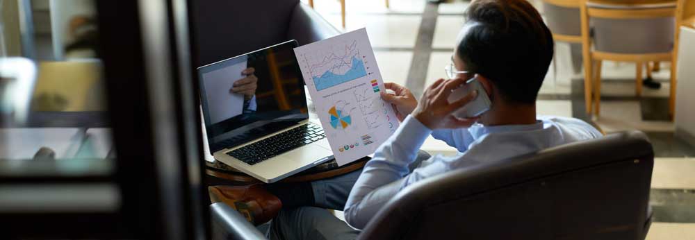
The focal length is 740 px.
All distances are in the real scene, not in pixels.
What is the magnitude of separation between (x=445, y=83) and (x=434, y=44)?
134 inches

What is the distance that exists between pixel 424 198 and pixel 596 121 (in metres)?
2.72

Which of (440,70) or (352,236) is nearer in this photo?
(352,236)

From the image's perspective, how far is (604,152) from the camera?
117cm

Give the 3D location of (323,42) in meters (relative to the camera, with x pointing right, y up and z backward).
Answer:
(-0.06, 0.19, -1.76)

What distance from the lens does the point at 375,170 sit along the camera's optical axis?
146 centimetres

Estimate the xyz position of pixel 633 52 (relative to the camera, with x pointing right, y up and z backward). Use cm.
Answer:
(133, 32, -343)

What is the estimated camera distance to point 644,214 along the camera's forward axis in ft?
4.18

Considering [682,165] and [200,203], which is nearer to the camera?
[200,203]

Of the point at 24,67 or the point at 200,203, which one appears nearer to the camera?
the point at 24,67

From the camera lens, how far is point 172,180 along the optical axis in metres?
0.32

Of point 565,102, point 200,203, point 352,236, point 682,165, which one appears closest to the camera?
point 200,203

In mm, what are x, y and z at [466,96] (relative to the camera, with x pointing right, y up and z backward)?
(216, 44, -1337)

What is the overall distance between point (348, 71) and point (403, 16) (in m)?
3.74

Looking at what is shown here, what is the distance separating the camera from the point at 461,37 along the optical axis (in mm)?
1359

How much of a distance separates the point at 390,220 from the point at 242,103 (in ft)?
2.88

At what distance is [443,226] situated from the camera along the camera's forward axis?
1.10 m

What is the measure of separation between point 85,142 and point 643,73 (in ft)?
14.0

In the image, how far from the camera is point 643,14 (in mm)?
3307

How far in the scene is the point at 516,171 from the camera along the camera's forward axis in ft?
3.62

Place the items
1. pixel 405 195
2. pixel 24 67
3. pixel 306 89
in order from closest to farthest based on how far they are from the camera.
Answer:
pixel 24 67 < pixel 405 195 < pixel 306 89

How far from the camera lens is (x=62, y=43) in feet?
0.96

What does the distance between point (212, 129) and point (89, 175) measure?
158 centimetres
